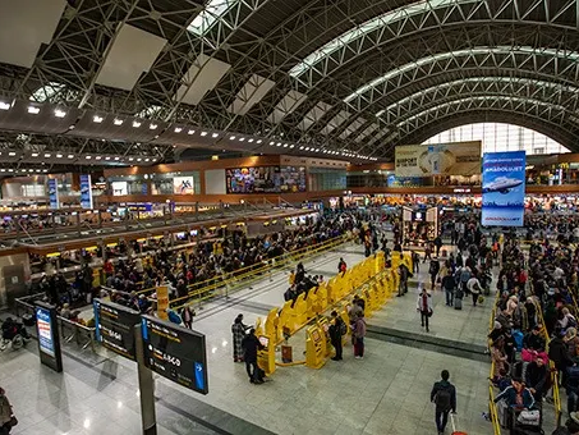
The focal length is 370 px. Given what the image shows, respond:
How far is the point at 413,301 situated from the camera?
1478cm

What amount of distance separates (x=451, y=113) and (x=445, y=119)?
11.5ft

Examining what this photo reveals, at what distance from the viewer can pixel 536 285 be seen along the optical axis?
1301 cm

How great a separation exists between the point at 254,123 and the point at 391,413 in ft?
108

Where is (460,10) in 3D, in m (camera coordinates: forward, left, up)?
(23.53, -10.82, 13.04)

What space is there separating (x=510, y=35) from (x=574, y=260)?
2076 cm

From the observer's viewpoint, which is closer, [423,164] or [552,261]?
[552,261]

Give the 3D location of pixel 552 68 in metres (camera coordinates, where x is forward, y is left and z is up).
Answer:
(34.77, -24.58, 13.90)

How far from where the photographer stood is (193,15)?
18930 mm

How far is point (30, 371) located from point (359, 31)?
27230 mm

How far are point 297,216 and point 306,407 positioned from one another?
2506cm

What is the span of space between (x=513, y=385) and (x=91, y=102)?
31.3 m

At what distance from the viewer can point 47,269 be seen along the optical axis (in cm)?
1638

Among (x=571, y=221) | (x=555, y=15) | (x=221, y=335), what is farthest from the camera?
(x=571, y=221)

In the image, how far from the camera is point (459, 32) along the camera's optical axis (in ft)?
93.1

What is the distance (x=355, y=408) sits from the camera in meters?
7.58

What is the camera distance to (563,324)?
9.13 m

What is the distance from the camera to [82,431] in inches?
278

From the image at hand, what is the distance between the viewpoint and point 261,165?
137ft

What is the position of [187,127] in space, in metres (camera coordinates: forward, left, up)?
(28.37, 7.78, 6.85)

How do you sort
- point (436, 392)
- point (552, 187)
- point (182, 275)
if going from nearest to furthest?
point (436, 392) → point (182, 275) → point (552, 187)

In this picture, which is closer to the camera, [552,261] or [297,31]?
[552,261]

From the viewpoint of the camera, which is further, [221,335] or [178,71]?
[178,71]
